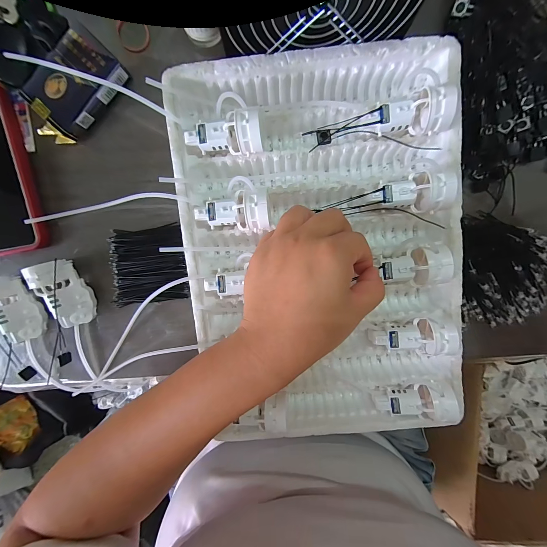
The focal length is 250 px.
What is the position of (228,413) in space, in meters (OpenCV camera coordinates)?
(-0.029, 0.093, 0.169)

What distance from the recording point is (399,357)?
278mm

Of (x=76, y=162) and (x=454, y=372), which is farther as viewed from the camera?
(x=76, y=162)

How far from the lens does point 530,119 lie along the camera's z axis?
0.769 feet

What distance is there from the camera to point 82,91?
0.773 ft

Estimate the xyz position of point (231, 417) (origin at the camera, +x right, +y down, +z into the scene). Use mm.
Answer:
(-28, 96, 169)

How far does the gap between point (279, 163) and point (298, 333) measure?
0.17 metres

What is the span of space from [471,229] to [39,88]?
43.1cm

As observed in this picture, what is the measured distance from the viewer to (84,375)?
0.29 m

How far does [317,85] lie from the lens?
238 mm

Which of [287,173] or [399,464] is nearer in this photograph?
[287,173]

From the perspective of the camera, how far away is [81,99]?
0.24 metres

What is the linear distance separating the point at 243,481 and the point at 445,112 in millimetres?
388

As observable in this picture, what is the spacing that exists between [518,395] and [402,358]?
452 millimetres

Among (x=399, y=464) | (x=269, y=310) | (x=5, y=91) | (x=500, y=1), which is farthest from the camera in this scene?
(x=399, y=464)

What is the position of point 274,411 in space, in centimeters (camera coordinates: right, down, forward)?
(0.1, 12.7, 23.3)

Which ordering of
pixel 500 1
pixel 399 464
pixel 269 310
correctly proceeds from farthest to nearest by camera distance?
1. pixel 399 464
2. pixel 500 1
3. pixel 269 310

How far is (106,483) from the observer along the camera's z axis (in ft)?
0.58

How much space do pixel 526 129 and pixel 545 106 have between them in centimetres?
2.1

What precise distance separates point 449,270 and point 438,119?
122 mm

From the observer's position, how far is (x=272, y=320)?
174 millimetres

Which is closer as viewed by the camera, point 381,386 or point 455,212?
point 455,212

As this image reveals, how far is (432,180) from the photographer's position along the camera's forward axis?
8.12 inches
